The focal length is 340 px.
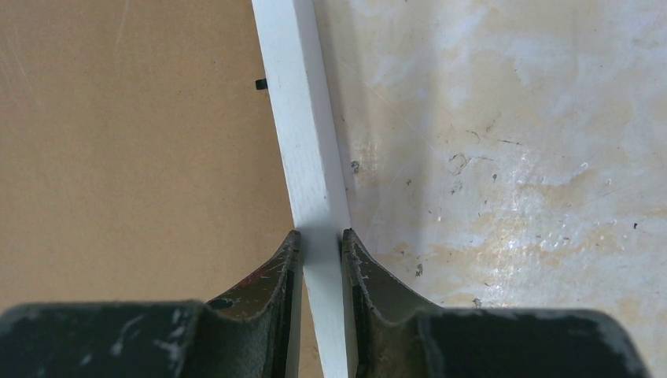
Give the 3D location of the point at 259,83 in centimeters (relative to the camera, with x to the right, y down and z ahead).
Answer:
(-3.3, -4.7, 14.9)

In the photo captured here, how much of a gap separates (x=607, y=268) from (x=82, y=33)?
26.1 centimetres

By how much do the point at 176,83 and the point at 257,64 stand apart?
0.135 feet

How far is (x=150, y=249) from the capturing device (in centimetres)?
18.0

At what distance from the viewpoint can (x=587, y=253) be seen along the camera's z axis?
13.8 centimetres

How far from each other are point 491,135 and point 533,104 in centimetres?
1.9

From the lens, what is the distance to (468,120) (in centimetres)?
14.2

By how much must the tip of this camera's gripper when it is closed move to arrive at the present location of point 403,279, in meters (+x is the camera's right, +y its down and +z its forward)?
(0.037, 0.022, 0.013)

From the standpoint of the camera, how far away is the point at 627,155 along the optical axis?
0.422 ft

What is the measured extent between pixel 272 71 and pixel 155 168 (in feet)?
0.270

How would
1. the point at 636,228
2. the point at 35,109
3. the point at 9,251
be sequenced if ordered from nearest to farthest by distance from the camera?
the point at 636,228 < the point at 35,109 < the point at 9,251

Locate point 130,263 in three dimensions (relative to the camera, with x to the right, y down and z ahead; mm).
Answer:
(-112, 40, 185)

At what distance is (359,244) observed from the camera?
12.8 centimetres

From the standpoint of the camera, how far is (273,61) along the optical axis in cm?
13.3

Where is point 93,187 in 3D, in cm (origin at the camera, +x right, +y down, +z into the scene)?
(-13.0, -0.2, 18.1)

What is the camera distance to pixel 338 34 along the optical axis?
0.494 ft

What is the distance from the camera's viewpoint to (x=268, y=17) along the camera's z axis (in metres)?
0.131

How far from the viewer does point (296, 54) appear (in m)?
0.131

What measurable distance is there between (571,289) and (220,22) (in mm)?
190

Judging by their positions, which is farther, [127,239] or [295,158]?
[127,239]

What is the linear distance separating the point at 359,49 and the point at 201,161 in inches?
3.54

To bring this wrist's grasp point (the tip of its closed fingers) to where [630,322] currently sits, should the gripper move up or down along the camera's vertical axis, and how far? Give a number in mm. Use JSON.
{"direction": "down", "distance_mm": 33}

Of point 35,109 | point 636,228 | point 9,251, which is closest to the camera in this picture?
point 636,228

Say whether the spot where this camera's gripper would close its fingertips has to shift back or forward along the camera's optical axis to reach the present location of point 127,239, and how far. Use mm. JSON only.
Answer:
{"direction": "forward", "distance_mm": 33}

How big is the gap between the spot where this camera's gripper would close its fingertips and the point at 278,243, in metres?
0.027

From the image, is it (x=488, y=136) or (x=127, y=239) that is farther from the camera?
(x=127, y=239)

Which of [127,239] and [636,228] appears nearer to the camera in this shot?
[636,228]
